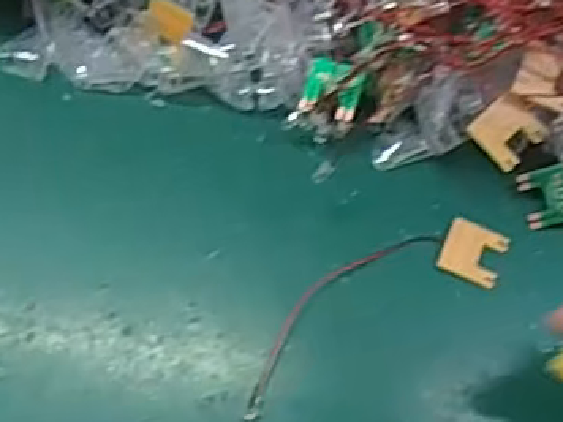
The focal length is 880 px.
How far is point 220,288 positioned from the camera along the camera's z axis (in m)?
0.39

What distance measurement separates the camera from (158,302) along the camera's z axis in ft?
1.27

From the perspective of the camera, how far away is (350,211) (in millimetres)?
397

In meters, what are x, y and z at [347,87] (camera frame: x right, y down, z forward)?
(0.029, -0.055, 0.390)

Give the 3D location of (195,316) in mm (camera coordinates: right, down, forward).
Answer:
(-37, 46, 383)

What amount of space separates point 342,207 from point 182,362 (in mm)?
98

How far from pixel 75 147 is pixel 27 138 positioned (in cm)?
2.3

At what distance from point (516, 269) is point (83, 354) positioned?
191mm

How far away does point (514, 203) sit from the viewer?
39.2cm

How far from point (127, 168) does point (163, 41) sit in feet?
0.20

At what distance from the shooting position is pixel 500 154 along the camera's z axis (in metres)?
0.37

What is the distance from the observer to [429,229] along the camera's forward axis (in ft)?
1.28

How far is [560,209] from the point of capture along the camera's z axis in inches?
15.13

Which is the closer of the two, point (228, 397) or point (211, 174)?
point (228, 397)

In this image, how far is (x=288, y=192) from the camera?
40.3 centimetres

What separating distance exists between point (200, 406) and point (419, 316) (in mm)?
102

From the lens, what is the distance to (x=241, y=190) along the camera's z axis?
1.331 ft

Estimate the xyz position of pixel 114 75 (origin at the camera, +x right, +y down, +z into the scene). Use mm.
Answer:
(-78, -64, 418)

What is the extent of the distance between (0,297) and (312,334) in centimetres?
13.8
